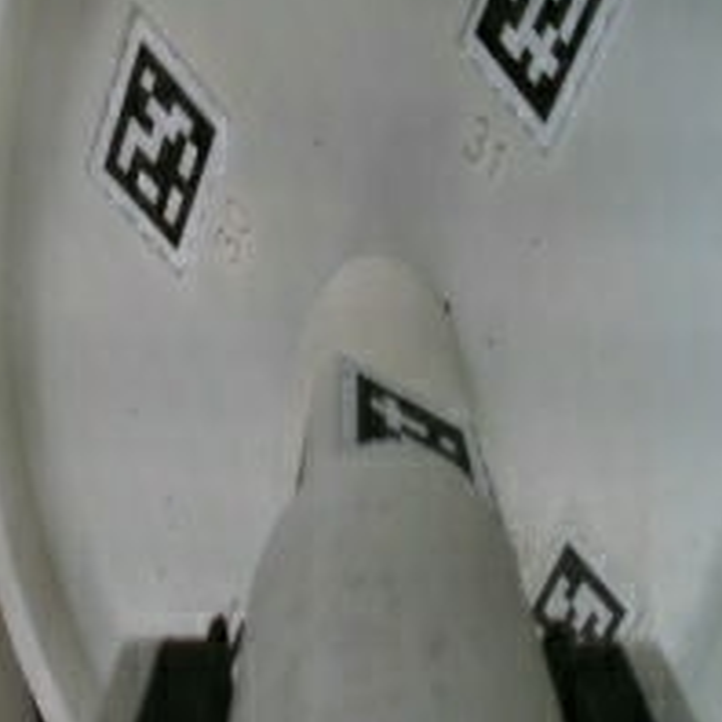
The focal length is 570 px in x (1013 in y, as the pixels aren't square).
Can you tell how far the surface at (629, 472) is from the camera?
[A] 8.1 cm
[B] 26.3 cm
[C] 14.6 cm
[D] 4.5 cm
C
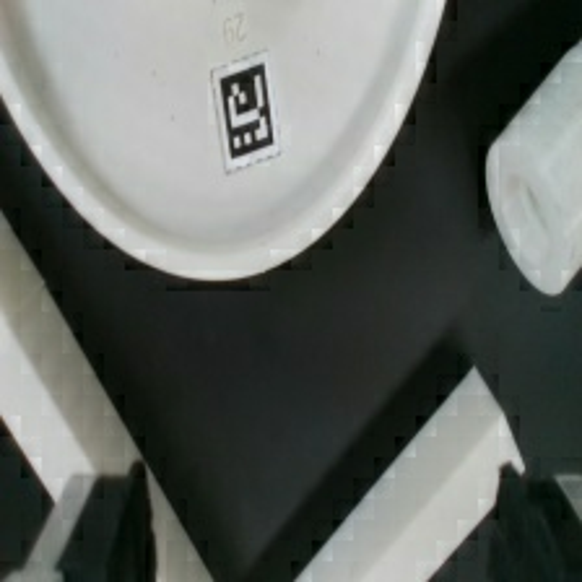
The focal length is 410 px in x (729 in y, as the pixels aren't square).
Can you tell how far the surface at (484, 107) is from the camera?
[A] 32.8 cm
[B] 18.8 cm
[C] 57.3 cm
B
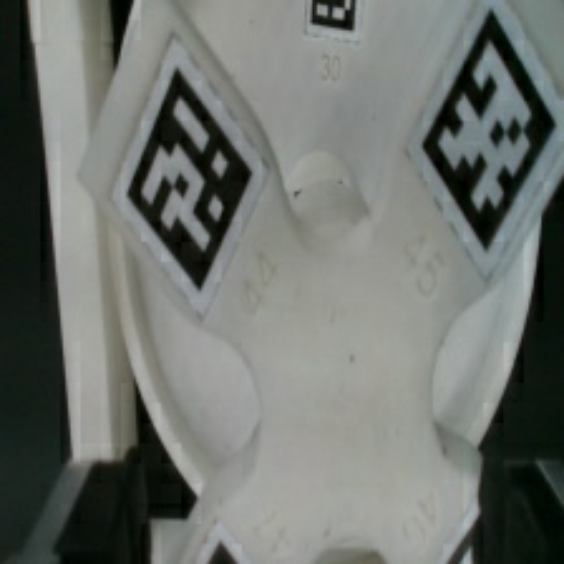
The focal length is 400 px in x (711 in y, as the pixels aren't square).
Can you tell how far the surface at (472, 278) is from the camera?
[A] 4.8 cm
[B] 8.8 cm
B
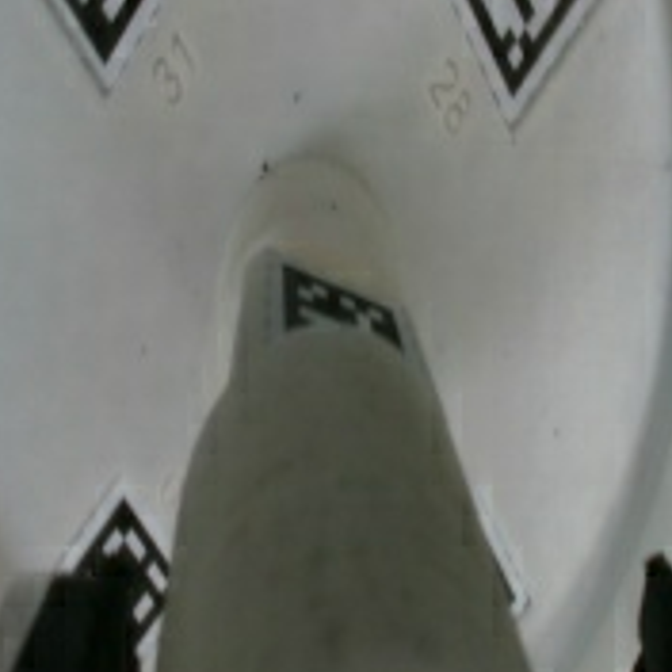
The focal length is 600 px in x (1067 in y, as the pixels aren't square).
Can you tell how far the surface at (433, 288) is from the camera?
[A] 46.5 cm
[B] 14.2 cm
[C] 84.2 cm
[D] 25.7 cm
B
